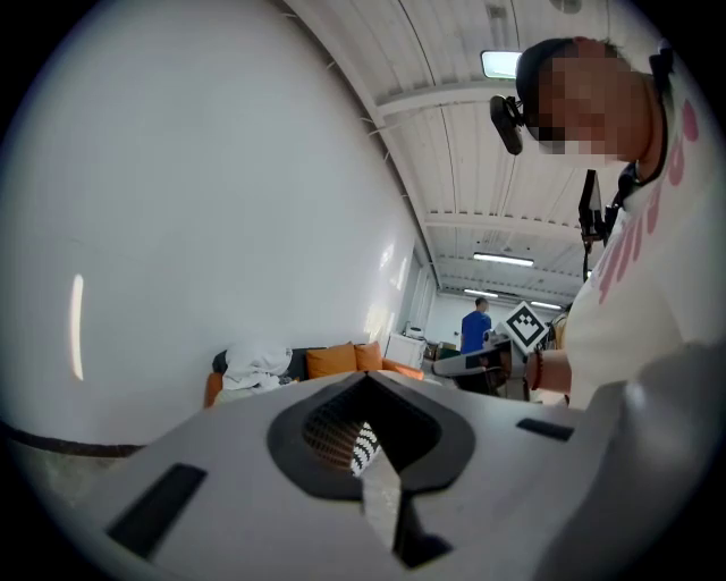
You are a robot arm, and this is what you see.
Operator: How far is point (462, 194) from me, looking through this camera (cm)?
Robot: I'd say 199.8 centimeters.
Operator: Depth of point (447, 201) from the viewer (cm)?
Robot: 223.5 centimeters or so.
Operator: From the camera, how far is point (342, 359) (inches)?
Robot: Maybe 45.2 inches.
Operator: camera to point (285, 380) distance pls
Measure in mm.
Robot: That's 756 millimeters.
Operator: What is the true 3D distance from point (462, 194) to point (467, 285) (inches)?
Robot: I'd say 137.2 inches.
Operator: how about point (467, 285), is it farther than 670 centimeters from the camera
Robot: nope
